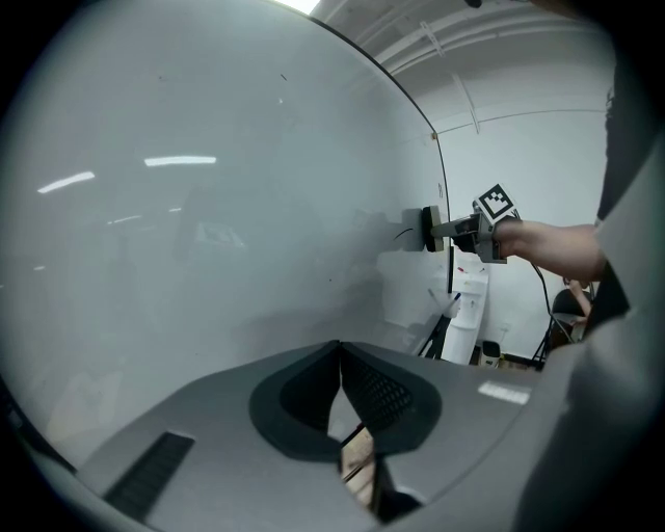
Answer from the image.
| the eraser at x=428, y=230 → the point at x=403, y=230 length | 91 mm. |
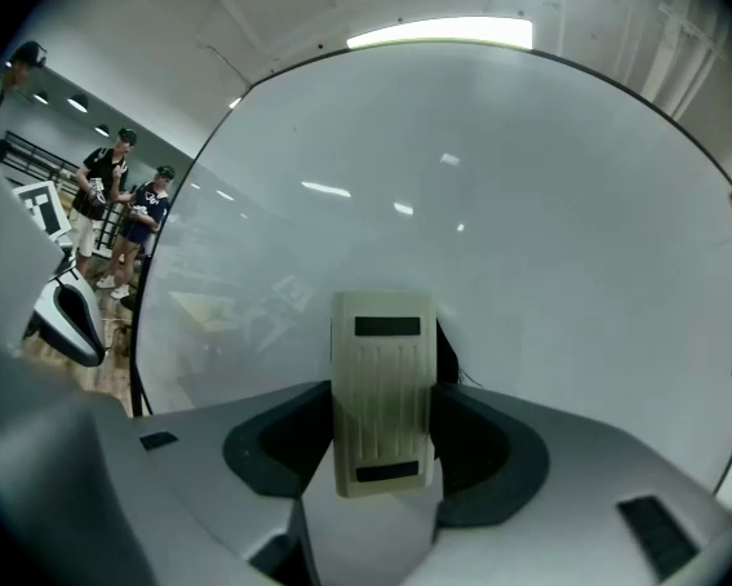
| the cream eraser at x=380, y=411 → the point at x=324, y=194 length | 182 mm. |
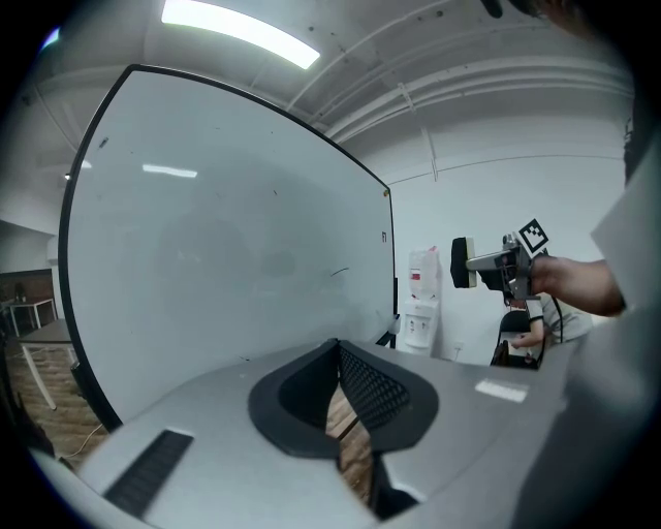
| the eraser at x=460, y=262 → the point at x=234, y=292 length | 475 mm. |
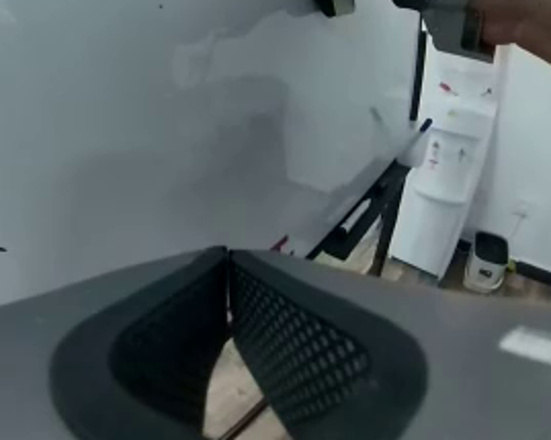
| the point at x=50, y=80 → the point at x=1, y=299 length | 148 mm. |
